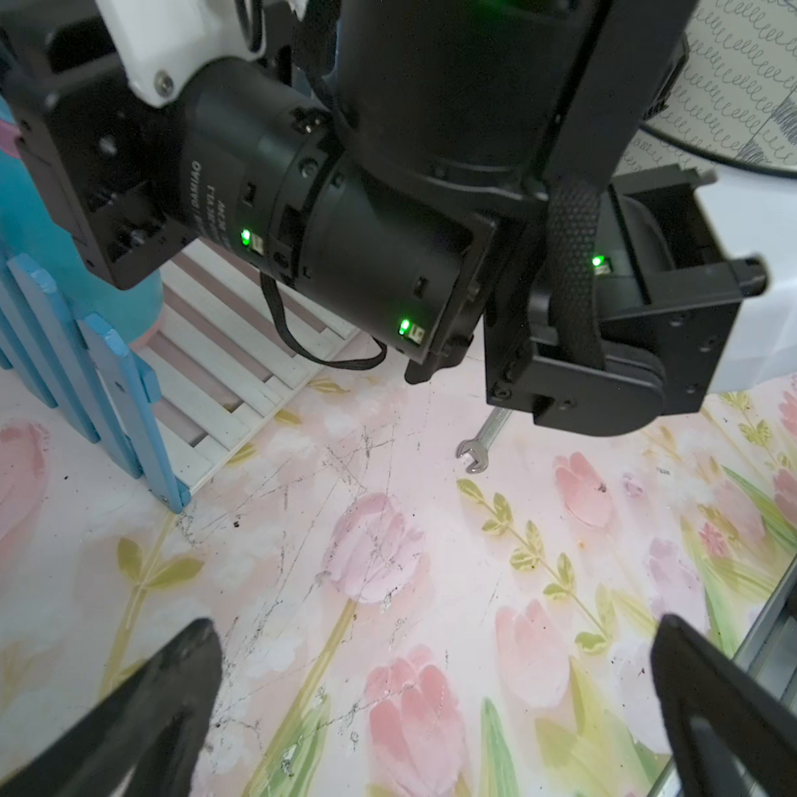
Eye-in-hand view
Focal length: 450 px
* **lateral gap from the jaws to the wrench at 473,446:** right by 3.2 cm
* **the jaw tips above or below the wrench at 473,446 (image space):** below
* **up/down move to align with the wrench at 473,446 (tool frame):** down by 12.8 cm
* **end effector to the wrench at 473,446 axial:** 26.0 cm
